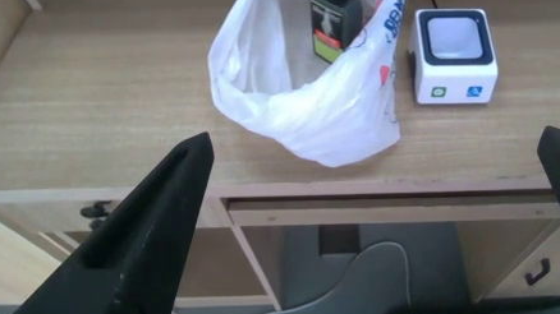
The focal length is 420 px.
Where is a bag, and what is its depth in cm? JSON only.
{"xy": [307, 102], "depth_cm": 42.6}
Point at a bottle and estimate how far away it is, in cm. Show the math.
Location: (336, 7)
Opposite edges: (311, 11), (361, 11)
Span in the image = 361 - 311 = 50 px
Physical span ≈ 6.3 cm
Distance = focal length * physical span / span in the image = 420 * 6.3 / 50 = 52.9 cm
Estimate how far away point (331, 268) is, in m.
1.15
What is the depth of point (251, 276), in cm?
103.6
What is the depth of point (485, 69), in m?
0.51
